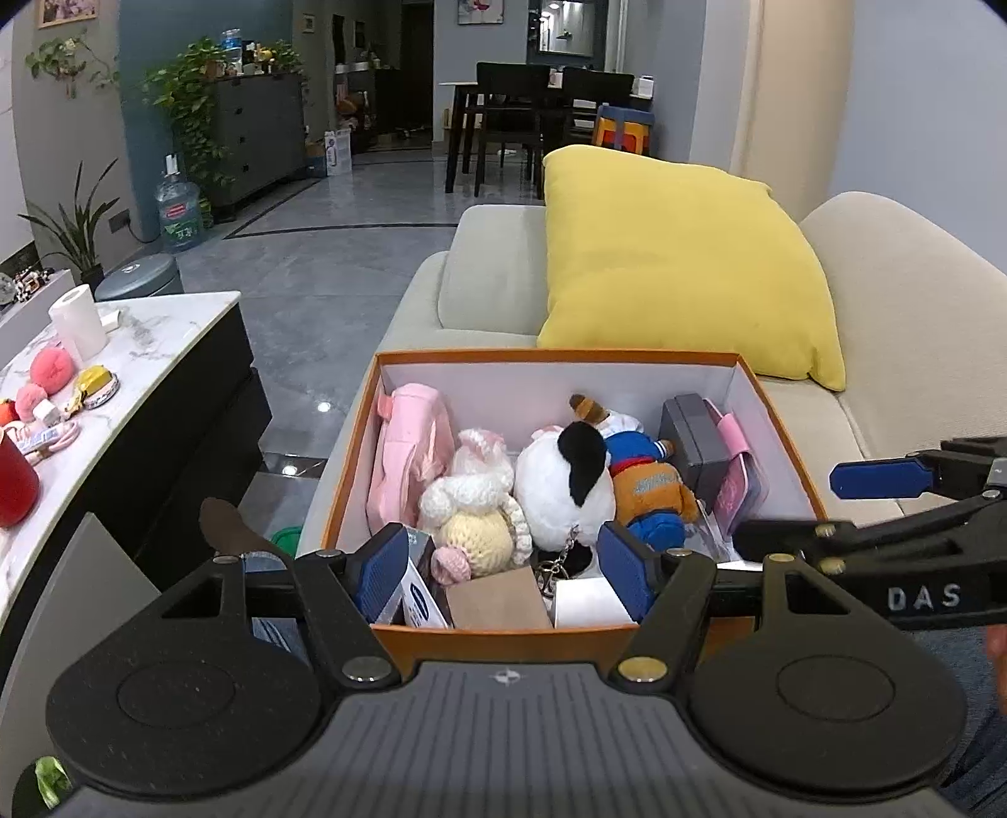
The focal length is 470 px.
### Straight-line distance, the pink pouch located at column 414, row 441 to the crocheted toy located at column 477, row 526? Answer in cm. Roughly is fine. Answer in a sentence.
Going straight from the pink pouch located at column 414, row 441 to the crocheted toy located at column 477, row 526 covers 7 cm.

### Estimate the crocheted toy located at column 477, row 526's real width, not how big it looks in the image. Answer in cm. Roughly is fine. Answer in a sentence.
The width across the crocheted toy located at column 477, row 526 works out to 6 cm.

### depth from camera for the pink pouch located at column 414, row 441
Answer in cm. Roughly is fine. Answer in a sentence.
The image puts the pink pouch located at column 414, row 441 at a depth of 31 cm.

### what is distance of the crocheted toy located at column 477, row 526 to the camera
Answer in cm. Roughly is fine. Answer in a sentence.
Along the camera's viewing axis, the crocheted toy located at column 477, row 526 is 29 cm out.

